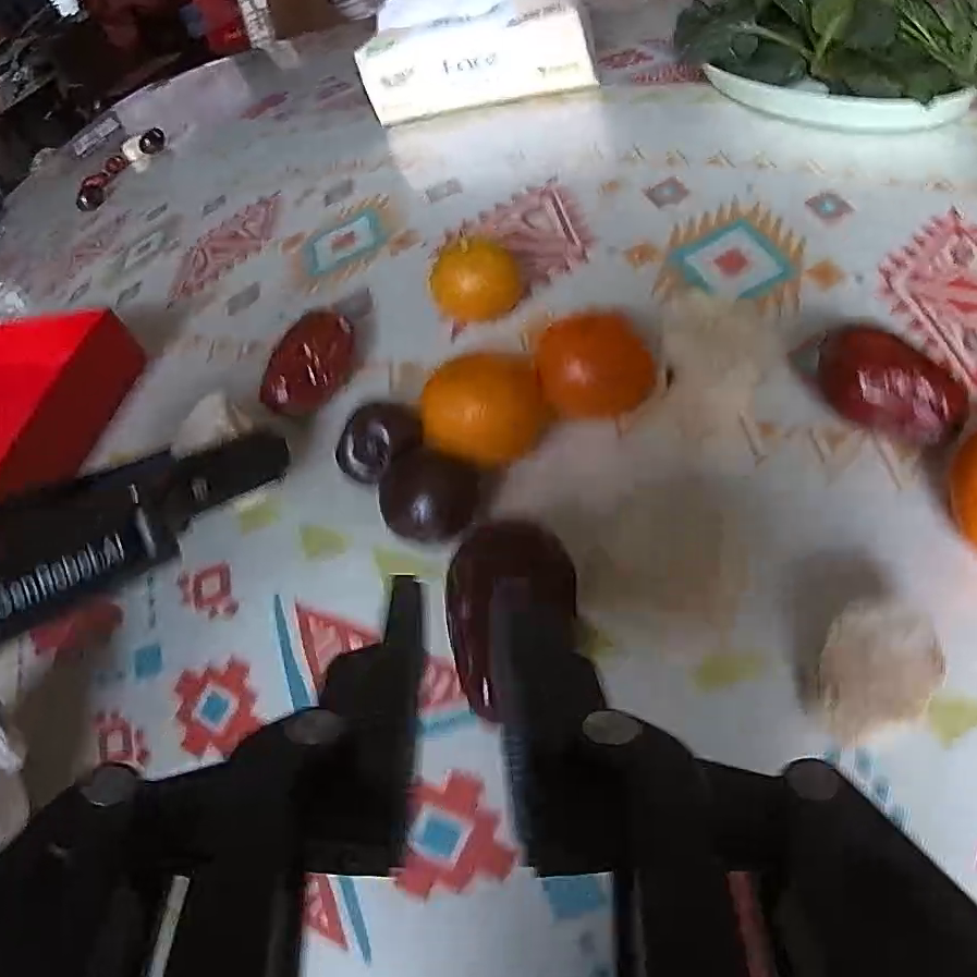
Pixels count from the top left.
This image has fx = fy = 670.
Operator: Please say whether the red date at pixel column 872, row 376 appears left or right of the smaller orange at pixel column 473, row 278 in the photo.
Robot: right
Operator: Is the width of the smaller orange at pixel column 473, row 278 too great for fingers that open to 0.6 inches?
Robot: yep
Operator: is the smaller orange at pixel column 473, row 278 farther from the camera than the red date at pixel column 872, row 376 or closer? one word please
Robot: farther
